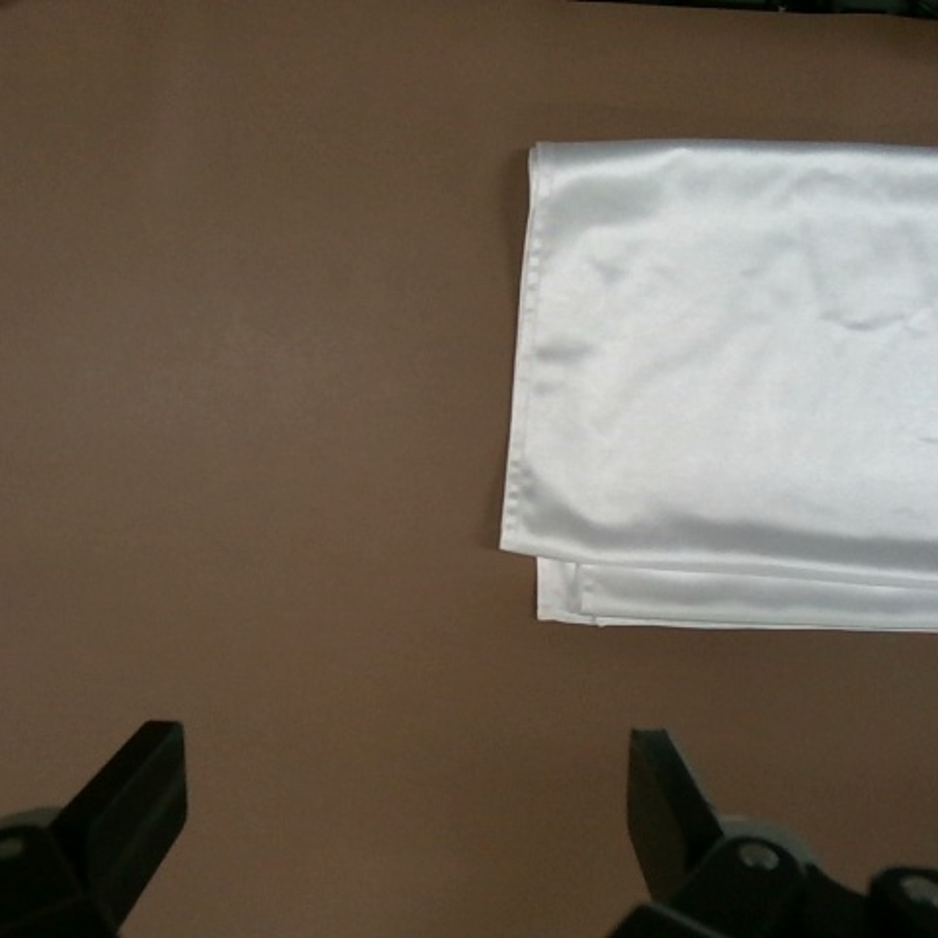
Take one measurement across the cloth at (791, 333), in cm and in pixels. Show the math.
Physical size ≈ 35.8 cm
Edge pixels: (786, 627), (795, 145)
Size in the image = √((795 − 786)² + (627 − 145)²) = 482 px
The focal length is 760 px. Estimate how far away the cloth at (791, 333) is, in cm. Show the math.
Distance from the camera = focal length × physical size / size in the image = 760 × 35.8 / 482 = 56.4 cm
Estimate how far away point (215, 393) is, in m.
0.587
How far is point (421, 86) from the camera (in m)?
0.567
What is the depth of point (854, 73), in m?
0.556
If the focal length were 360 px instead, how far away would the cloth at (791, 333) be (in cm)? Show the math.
Distance from the camera = focal length × physical size / size in the image = 360 × 35.8 / 482 = 26.7 cm
